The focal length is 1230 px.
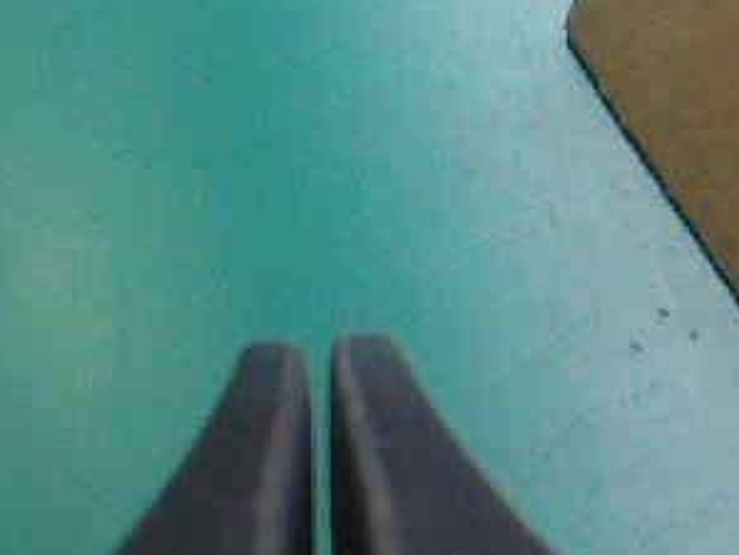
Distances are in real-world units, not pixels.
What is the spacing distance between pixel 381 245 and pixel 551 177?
0.198 ft

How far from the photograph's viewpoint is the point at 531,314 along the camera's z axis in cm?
39.3

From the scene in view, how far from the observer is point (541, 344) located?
38.8cm

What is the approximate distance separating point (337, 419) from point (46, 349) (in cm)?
34.3

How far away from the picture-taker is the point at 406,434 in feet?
0.323

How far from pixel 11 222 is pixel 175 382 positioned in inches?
3.83

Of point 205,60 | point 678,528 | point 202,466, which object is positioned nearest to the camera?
point 202,466

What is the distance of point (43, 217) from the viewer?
45.1 centimetres

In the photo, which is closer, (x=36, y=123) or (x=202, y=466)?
(x=202, y=466)

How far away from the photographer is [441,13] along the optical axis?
44.9 cm

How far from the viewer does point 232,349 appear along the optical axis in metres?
0.412

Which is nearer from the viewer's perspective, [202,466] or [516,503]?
[202,466]

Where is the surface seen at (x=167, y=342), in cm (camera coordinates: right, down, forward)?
(-6.8, 2.2, 41.8)

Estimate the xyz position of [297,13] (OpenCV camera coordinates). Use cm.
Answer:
(-2.7, -10.1, 46.4)

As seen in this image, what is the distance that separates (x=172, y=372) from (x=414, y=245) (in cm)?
9.0

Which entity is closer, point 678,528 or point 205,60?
point 678,528

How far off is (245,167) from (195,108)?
0.036 metres

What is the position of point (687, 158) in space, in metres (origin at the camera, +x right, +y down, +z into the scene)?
(0.097, -0.037, 0.382)

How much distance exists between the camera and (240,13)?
0.471 m

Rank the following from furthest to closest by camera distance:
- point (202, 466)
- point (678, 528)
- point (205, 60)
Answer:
point (205, 60) > point (678, 528) > point (202, 466)

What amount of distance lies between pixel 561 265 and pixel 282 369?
295mm

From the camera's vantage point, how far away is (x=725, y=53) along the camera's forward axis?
0.348 m

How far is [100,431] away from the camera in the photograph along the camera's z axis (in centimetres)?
41.0
